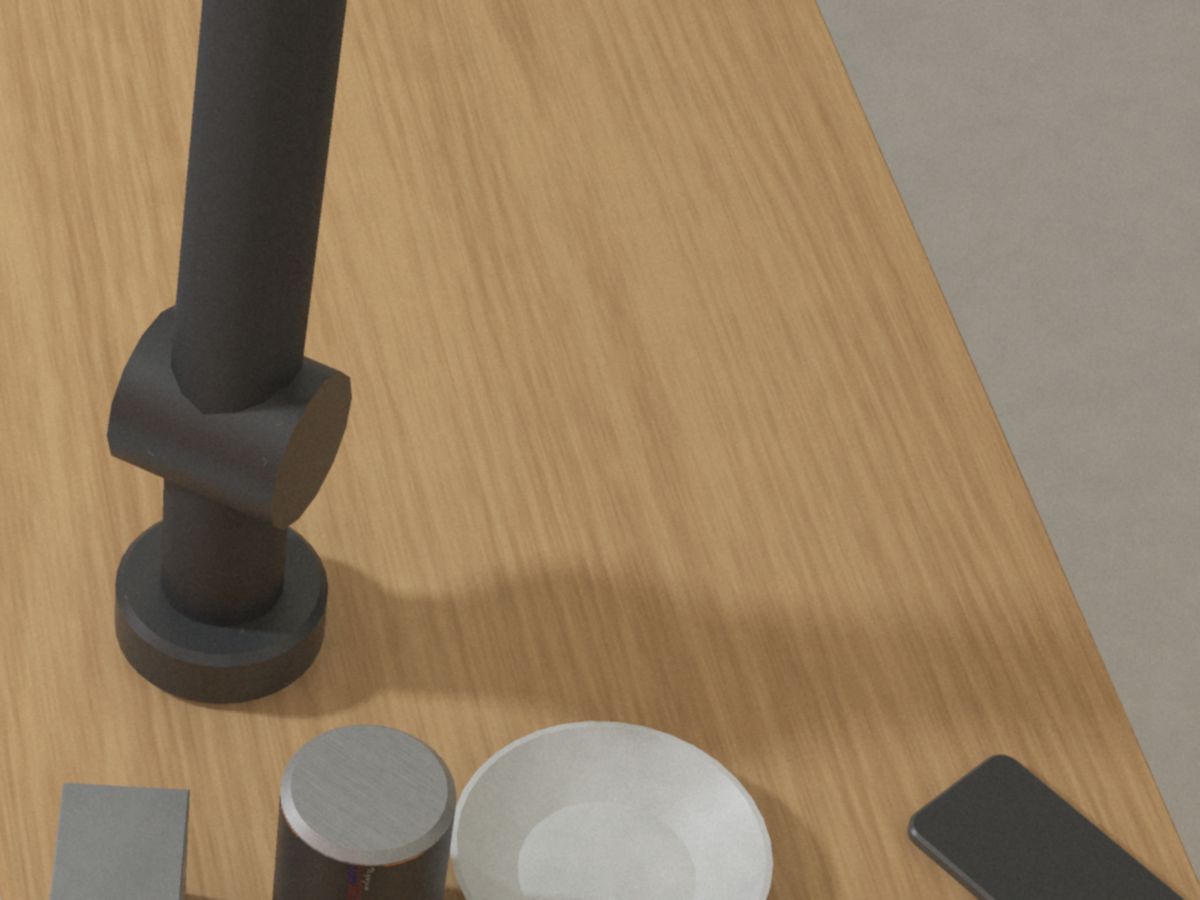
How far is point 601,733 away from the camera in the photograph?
5.168 feet

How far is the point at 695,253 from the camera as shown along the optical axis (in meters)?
1.838

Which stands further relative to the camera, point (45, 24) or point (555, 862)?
point (45, 24)

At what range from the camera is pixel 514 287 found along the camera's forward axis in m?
1.804

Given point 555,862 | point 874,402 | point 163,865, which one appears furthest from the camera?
point 874,402

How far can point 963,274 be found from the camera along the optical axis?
3.236 metres

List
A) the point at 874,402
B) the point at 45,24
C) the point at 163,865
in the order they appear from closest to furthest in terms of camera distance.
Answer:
1. the point at 163,865
2. the point at 874,402
3. the point at 45,24

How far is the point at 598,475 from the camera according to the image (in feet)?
5.632

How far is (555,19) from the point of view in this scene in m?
1.961

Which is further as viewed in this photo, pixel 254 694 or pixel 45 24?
pixel 45 24

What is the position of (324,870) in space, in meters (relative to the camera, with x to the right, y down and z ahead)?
(-0.114, 0.175, 1.413)

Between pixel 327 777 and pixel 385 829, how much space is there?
0.117 feet

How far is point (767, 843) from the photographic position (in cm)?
154.0

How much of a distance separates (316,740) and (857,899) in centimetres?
27.5

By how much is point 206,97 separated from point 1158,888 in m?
0.572

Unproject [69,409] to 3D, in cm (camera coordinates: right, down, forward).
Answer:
(-26.6, -2.0, 170.7)

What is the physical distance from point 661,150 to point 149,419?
492mm

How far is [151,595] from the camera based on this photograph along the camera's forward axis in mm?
1584

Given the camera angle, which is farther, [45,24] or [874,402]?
[45,24]

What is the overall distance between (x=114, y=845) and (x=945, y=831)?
1.282 ft

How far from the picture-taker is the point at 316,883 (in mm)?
1422

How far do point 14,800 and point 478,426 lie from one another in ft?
1.076

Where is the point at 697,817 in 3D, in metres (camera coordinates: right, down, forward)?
(0.045, 0.169, 1.562)
